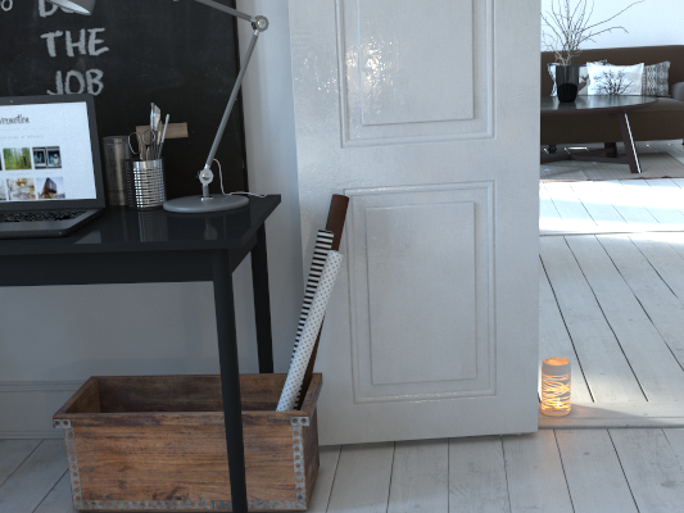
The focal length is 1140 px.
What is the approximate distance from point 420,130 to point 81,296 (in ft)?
3.78

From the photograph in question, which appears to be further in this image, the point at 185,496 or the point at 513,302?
the point at 513,302

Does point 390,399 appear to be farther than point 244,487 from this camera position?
Yes

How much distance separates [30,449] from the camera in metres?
3.43

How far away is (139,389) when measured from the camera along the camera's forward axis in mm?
3175

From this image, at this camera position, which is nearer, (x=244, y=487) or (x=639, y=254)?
(x=244, y=487)

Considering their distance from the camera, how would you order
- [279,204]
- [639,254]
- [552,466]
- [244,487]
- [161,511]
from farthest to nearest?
[639,254] → [279,204] → [552,466] → [161,511] → [244,487]

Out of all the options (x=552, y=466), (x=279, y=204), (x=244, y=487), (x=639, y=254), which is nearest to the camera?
(x=244, y=487)

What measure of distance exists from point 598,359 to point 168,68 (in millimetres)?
1876

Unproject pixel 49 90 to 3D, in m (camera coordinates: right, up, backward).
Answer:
(-0.83, 0.47, -3.28)

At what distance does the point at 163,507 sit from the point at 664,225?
4252mm

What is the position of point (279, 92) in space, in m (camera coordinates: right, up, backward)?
(-0.18, 0.46, -3.28)

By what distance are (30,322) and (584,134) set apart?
647 centimetres

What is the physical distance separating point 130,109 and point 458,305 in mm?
1086

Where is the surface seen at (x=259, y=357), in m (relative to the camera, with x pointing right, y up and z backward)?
(-0.23, -0.29, -3.22)

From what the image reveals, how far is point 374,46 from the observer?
10.1ft

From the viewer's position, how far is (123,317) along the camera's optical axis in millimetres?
3458

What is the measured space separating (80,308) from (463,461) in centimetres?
125

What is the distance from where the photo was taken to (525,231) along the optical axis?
3219 mm

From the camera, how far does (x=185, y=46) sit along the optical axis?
3219 millimetres

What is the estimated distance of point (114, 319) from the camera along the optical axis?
3.46m

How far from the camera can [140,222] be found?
112 inches

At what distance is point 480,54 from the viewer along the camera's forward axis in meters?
3.12
